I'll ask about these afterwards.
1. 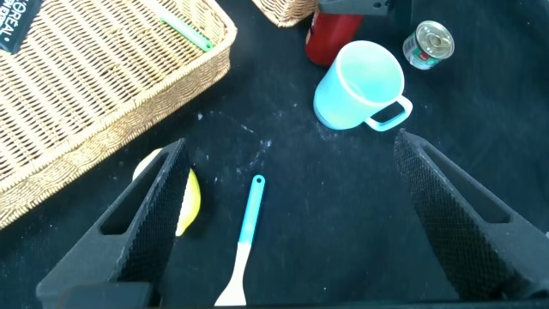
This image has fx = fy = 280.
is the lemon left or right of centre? left
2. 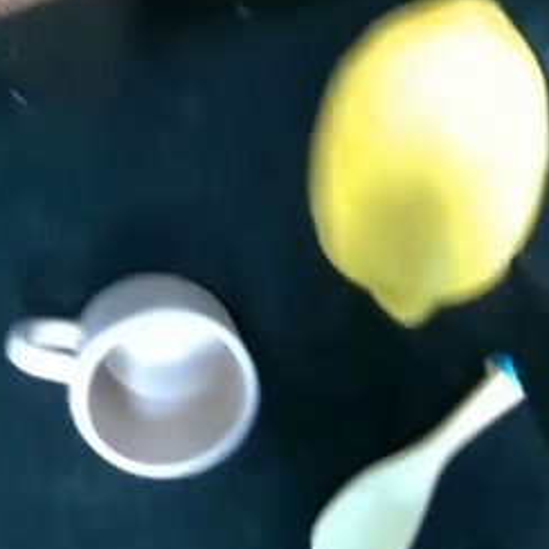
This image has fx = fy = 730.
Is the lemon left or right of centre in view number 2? right
